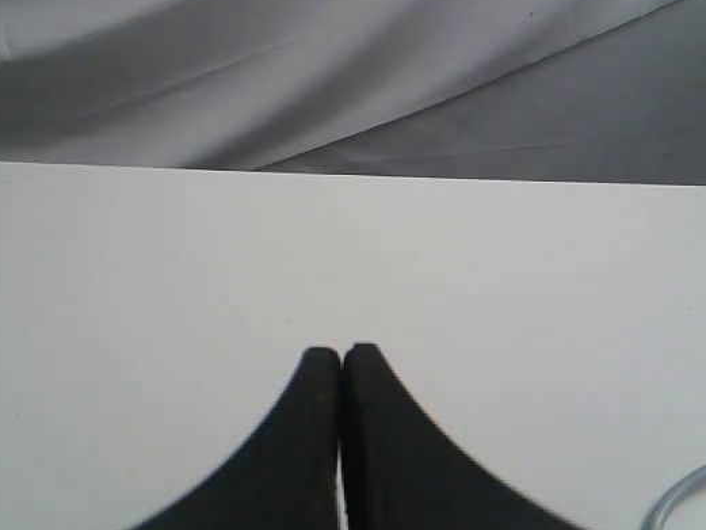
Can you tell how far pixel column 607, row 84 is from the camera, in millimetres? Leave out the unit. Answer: 1189
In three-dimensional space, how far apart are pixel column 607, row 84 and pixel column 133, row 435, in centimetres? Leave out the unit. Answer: 106.6
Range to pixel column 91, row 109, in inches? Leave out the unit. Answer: 45.9
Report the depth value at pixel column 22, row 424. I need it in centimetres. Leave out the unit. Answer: 40.8
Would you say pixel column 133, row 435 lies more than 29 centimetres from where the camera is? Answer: Yes
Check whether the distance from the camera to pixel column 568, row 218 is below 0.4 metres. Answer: No
